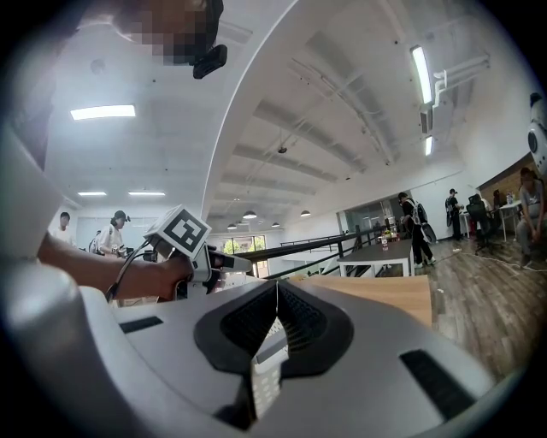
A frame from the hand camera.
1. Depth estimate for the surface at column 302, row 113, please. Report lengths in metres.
2.41 m
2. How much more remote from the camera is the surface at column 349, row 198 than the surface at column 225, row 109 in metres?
3.60 m
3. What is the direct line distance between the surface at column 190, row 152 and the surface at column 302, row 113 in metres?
3.13 m
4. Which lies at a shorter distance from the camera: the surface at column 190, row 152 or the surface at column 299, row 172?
The surface at column 190, row 152
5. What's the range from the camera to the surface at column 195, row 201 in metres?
4.91 m
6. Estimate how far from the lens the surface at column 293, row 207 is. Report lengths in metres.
7.96 m
